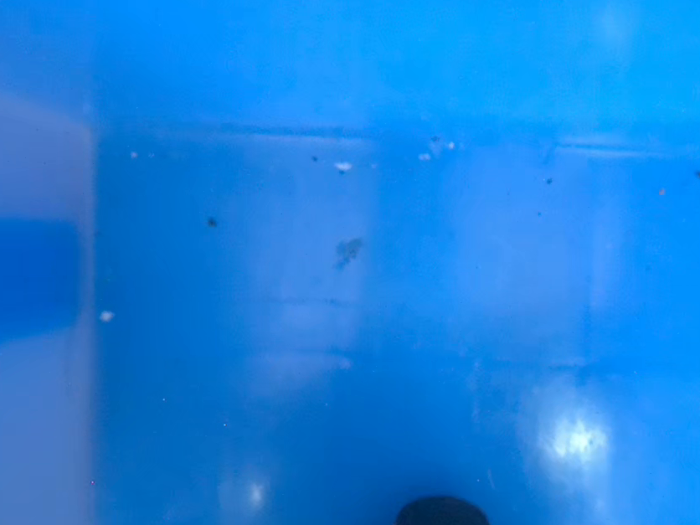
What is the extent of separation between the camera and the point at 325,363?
0.098 meters

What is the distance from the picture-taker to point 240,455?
10.0 centimetres

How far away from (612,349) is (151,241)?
3.13 inches

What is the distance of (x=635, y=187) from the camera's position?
89mm

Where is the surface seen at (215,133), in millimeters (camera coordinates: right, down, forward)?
(-21, -19, 98)

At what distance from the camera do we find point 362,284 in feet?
0.315

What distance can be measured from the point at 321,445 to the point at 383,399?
1.3cm

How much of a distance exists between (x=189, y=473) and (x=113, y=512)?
0.047 ft

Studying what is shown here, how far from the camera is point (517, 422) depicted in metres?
0.094

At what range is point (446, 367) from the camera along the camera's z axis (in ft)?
0.311

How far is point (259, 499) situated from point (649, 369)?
0.071 m

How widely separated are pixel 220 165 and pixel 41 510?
5.5 cm

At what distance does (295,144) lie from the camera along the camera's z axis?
0.096 m

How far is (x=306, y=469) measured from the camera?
9.9 cm

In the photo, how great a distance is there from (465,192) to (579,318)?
2.8 cm

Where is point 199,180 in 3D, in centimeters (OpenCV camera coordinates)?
(-2.4, -1.2, 9.9)

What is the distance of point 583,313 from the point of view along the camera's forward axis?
0.091 metres

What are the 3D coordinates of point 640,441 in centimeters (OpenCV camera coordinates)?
(5.1, 2.9, 9.1)
